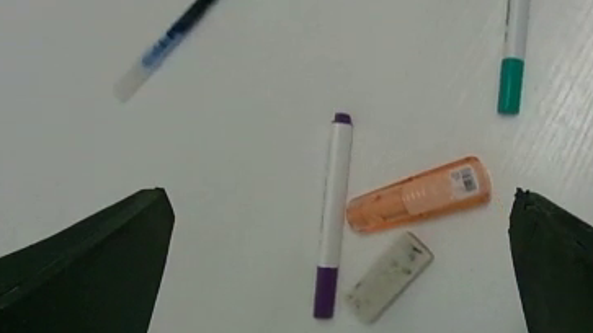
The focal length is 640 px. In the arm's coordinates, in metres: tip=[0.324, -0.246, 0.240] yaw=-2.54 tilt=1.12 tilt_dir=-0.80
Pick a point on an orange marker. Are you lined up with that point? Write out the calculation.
Orange marker: pixel (451, 188)
Where the gripper would land if lowered vertically: (478, 240)
Offset right in the image ≈ -0.012 m
Offset up in the image ≈ 0.029 m
Image right, in the arm's axes = (cos(yaw), sin(yaw)) = (cos(-2.54), sin(-2.54)) = (-0.824, -0.566)
Image up, in the arm's axes = (-sin(yaw), cos(yaw)) = (0.566, -0.824)
Move = offset right × image right + offset up × image up = -0.012 × (-0.824, -0.566) + 0.029 × (0.566, -0.824) = (0.026, -0.017) m
New position = tip + move = (0.324, -0.246) + (0.026, -0.017) = (0.350, -0.263) m
Distance to move = √(0.026² + (-0.017)²) = 0.031 m
Lined up (within 0.02 m)? 0.031 ≥ 0.02, so no
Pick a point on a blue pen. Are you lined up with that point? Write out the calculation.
Blue pen: pixel (147, 66)
Where the gripper would land if lowered vertically: (478, 240)
Offset right in the image ≈ -0.221 m
Offset up in the image ≈ 0.124 m
Image right, in the arm's axes = (cos(yaw), sin(yaw)) = (cos(-2.54), sin(-2.54)) = (-0.824, -0.566)
Image up, in the arm's axes = (-sin(yaw), cos(yaw)) = (0.566, -0.824)
Move = offset right × image right + offset up × image up = -0.221 × (-0.824, -0.566) + 0.124 × (0.566, -0.824) = (0.252, 0.023) m
New position = tip + move = (0.324, -0.246) + (0.252, 0.023) = (0.576, -0.223) m
Distance to move = √(0.252² + 0.023²) = 0.253 m
Lined up (within 0.02 m)? 0.253 ≥ 0.02, so no
